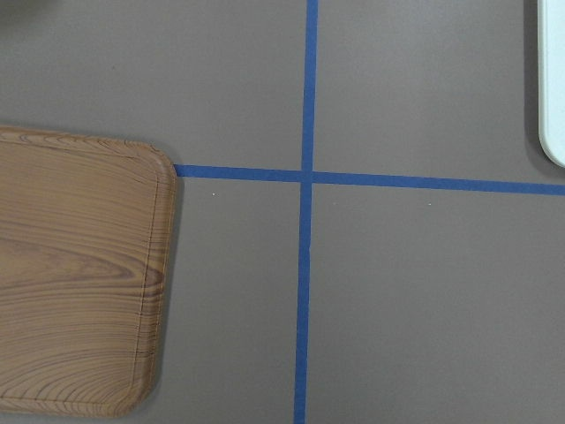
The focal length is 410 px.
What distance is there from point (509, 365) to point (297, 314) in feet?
0.656

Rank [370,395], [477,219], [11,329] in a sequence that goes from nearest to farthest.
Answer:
[11,329] < [370,395] < [477,219]

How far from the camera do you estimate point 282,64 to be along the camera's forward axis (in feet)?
1.170

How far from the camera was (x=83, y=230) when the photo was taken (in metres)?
0.316

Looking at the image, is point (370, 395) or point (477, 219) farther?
point (477, 219)

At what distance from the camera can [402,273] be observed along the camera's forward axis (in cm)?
36.0

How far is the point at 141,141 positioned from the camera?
1.101 ft

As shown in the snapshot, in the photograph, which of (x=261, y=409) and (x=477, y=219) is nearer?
(x=261, y=409)

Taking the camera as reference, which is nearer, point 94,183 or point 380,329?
point 94,183

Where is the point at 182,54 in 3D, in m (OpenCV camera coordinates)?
(-0.085, -0.135, 0.345)

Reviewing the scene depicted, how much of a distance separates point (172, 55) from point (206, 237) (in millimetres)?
155

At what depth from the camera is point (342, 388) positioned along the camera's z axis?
0.347 metres

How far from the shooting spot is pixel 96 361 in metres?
0.314

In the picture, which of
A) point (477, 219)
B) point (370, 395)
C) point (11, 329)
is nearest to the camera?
point (11, 329)

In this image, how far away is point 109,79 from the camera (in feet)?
1.101

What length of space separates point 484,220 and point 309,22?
23.7 centimetres

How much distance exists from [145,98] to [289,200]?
0.146 metres

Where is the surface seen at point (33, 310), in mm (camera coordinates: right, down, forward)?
(-188, 73, 309)

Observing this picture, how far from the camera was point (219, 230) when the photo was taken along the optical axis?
1.118 feet

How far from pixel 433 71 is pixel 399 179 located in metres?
0.106

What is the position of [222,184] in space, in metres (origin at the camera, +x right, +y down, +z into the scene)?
(-0.050, -0.025, 0.343)

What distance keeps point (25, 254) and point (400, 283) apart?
303 mm

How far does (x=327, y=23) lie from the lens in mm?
365
